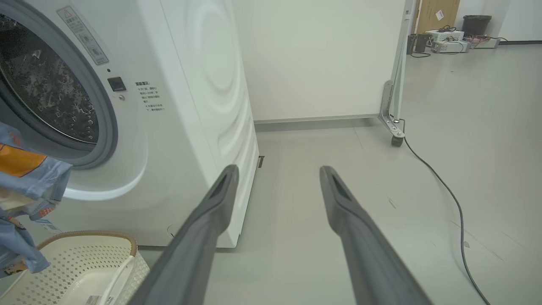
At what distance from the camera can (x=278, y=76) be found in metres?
0.891

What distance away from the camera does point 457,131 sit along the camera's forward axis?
918 mm

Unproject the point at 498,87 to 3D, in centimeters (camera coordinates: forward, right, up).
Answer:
(122.8, 146.0, 49.7)

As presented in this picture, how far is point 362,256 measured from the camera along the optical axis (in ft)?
0.223

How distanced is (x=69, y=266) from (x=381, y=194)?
3.060 feet

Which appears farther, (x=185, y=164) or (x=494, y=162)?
(x=494, y=162)

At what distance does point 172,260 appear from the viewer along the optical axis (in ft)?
0.209

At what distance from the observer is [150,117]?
33.8 cm

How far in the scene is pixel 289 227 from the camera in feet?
2.068

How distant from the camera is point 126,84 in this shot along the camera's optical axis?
32.3cm

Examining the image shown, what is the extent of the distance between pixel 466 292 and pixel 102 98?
81.1 centimetres

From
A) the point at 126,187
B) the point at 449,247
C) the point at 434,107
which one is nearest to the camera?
the point at 126,187

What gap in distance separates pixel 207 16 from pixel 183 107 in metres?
0.234

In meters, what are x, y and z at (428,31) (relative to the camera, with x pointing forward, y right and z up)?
(2.220, 1.787, 1.499)

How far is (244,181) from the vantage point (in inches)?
27.22

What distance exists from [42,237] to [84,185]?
0.428m

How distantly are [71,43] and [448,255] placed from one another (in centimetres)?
86.1

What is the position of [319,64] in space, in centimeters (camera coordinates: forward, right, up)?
(84.7, 21.2, 41.7)

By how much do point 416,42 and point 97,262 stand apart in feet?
10.212

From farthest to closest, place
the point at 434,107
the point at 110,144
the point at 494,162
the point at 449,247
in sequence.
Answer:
the point at 434,107, the point at 494,162, the point at 449,247, the point at 110,144

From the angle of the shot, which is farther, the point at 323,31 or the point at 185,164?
the point at 323,31

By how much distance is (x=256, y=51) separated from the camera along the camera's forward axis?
83.9 cm

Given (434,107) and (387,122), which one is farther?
(434,107)
